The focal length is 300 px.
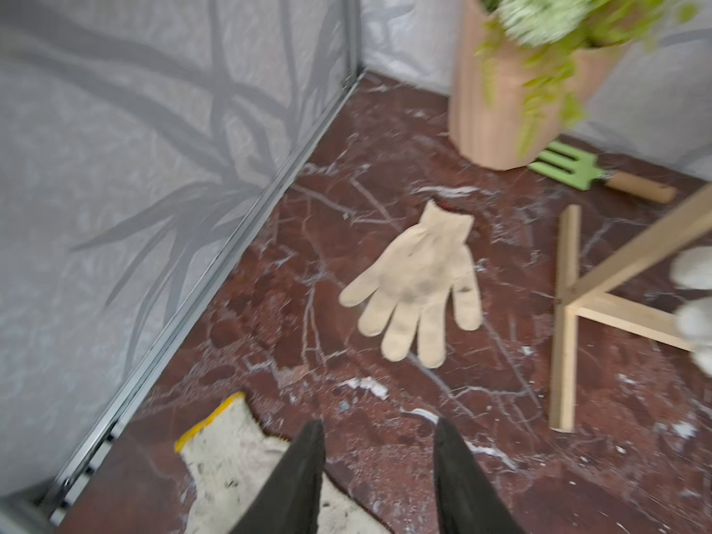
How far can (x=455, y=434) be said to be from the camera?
0.08m

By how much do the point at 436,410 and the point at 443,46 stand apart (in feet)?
1.72

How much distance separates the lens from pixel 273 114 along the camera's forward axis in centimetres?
45.8

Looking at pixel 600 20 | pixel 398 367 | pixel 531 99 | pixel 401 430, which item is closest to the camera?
pixel 600 20

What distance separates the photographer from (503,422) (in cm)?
30.8

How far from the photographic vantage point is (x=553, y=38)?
221mm

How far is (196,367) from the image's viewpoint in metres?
0.35

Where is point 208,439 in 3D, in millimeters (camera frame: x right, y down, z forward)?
(-145, 160, 308)

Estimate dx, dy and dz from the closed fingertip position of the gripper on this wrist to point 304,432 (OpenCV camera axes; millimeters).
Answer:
(-22, -5, -6)

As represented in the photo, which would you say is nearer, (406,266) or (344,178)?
(406,266)

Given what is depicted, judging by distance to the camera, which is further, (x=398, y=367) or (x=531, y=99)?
(x=398, y=367)

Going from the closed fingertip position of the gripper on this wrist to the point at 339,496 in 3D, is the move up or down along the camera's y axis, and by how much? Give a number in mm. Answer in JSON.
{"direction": "down", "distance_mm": 153}

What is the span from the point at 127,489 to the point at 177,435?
0.06 metres

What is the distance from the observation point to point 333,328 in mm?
356

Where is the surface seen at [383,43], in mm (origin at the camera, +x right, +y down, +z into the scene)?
(51, -377, 534)

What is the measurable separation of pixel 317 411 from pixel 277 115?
39.4 cm

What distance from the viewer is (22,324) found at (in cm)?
27.6

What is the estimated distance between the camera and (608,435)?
0.30 meters

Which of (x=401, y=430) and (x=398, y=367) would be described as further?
(x=398, y=367)

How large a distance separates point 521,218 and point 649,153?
289 millimetres

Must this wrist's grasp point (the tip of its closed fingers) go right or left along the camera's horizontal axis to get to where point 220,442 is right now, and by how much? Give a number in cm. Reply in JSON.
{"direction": "left", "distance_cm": 14.0}

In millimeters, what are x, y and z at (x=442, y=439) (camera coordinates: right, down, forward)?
(24, 45, 82)

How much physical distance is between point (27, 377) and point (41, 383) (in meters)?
0.02

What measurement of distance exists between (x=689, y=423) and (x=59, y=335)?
0.65m

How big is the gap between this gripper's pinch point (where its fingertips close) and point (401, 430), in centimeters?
24.4

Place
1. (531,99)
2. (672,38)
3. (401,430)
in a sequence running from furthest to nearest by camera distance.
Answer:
(672,38), (401,430), (531,99)

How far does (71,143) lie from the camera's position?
0.844ft
